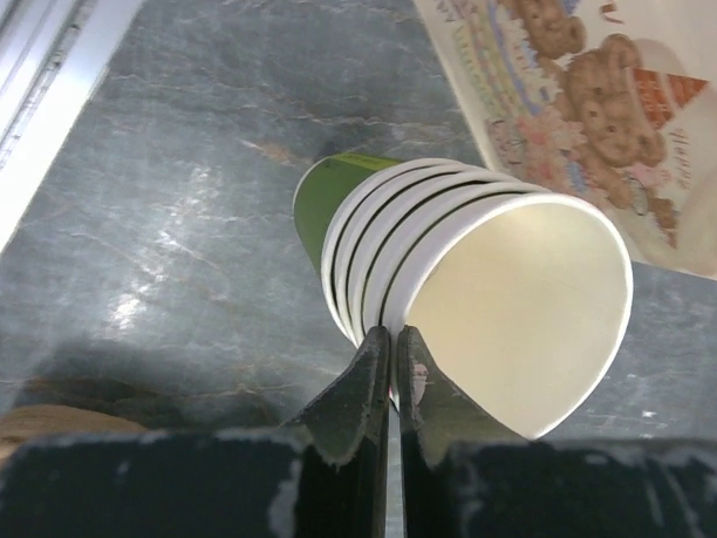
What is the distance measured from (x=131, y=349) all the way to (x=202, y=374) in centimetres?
4.7

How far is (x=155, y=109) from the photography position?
31.6 centimetres

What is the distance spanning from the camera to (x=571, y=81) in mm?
232

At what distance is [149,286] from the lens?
1.103ft

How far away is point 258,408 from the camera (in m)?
0.367

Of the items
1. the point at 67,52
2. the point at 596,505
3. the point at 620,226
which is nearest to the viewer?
the point at 596,505

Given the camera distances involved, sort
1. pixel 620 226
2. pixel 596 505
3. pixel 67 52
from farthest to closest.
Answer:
pixel 67 52 > pixel 620 226 > pixel 596 505

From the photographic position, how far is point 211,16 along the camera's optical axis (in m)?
0.311

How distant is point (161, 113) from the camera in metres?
0.317

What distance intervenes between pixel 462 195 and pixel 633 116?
0.353ft

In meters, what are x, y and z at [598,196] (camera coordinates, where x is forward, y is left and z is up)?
(0.258, -0.127, 0.038)

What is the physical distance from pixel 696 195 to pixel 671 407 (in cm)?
33.2

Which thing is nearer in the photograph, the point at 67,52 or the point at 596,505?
the point at 596,505

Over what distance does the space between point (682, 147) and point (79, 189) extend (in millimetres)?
321

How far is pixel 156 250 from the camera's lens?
333 millimetres

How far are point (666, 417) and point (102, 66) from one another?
20.49 inches

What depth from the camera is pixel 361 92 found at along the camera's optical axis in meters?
0.336

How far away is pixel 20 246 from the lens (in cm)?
31.8

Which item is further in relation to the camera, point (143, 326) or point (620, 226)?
point (143, 326)

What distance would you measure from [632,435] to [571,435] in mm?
66

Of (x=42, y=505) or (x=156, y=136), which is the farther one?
(x=156, y=136)

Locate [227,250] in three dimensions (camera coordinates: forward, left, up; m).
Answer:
(0.341, 0.085, 0.012)

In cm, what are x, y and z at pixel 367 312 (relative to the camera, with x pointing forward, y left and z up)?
(16.3, -0.3, -1.4)
